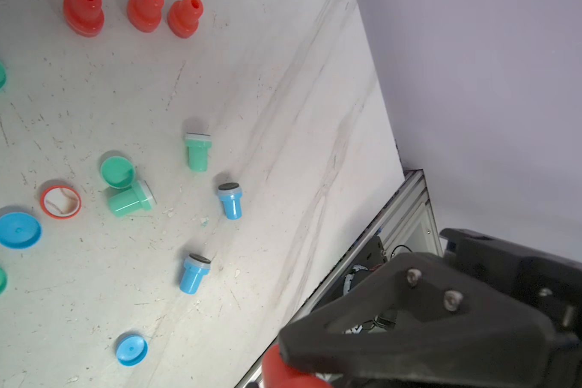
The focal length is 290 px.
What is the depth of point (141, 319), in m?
0.286
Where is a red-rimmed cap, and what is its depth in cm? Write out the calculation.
Pixel: (61, 202)
Endpoints: (60, 185), (60, 219)
Span in pixels = 219 - 185 = 34 px
Real span ≈ 2.6 cm
Depth = focal length · real span / span in pixels = 290 · 2.6 / 34 = 22.2 cm
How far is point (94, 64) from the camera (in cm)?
24.8
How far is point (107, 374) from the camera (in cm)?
26.9
